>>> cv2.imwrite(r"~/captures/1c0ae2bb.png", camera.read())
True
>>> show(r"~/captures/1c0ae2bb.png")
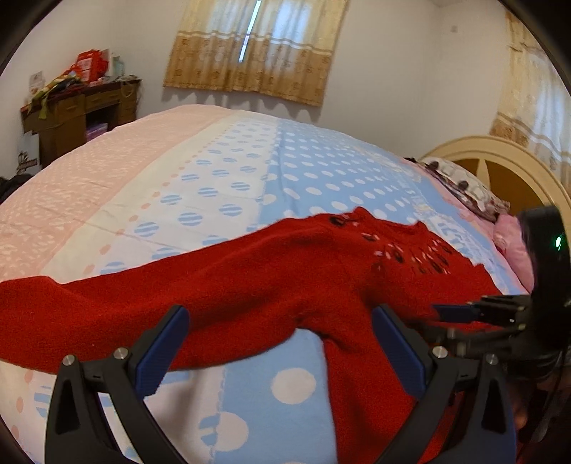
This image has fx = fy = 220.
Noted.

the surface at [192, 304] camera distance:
12.4 cm
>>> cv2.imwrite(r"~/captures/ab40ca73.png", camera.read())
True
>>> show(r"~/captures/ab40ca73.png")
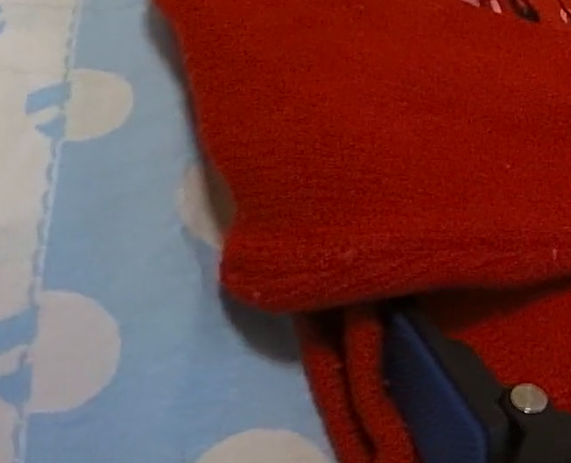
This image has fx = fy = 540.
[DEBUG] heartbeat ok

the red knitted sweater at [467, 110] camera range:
12.5 cm
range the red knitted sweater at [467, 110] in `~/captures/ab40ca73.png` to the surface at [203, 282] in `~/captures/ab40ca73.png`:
7.5 cm
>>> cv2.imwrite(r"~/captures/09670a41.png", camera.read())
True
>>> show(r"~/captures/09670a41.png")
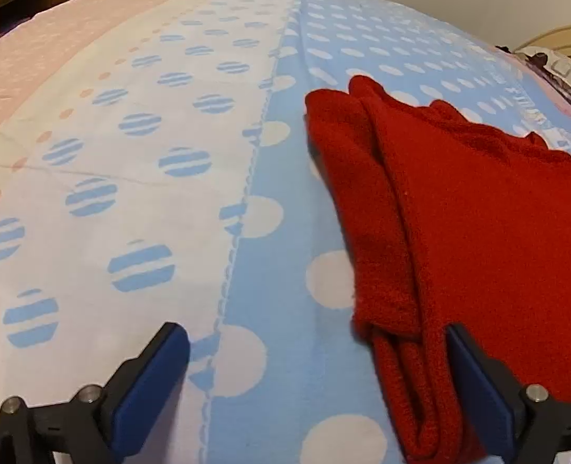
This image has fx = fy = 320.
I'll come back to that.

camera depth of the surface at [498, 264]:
11.9 cm
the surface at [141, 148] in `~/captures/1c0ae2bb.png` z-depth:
32.9 cm
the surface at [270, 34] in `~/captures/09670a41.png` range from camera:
29.1 cm
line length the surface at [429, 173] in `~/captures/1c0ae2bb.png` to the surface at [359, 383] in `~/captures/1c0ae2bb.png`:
115.7 cm
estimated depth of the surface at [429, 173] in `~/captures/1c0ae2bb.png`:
88.9 cm
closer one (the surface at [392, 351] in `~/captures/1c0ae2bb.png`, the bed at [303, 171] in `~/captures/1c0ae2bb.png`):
the surface at [392, 351] in `~/captures/1c0ae2bb.png`
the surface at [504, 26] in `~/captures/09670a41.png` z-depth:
118.4 cm
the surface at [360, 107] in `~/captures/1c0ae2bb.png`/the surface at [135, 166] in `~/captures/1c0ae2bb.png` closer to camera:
the surface at [135, 166] in `~/captures/1c0ae2bb.png`
